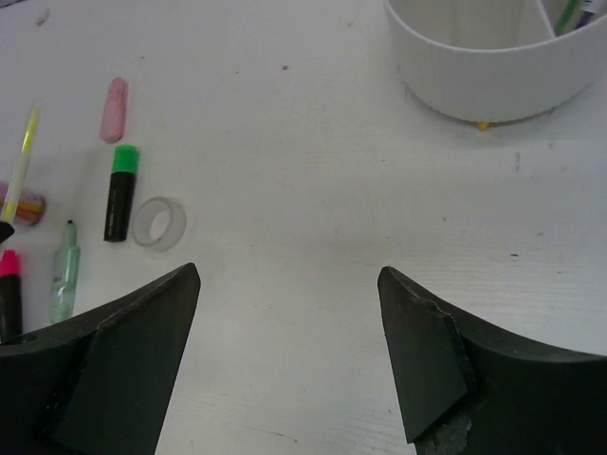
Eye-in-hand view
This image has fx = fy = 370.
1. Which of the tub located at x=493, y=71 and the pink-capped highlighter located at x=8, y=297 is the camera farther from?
pink-capped highlighter
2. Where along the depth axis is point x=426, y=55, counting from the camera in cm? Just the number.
22.1
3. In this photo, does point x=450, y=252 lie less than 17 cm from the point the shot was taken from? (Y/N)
N
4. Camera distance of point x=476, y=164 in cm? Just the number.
27.3
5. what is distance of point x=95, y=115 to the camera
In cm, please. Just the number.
45.8
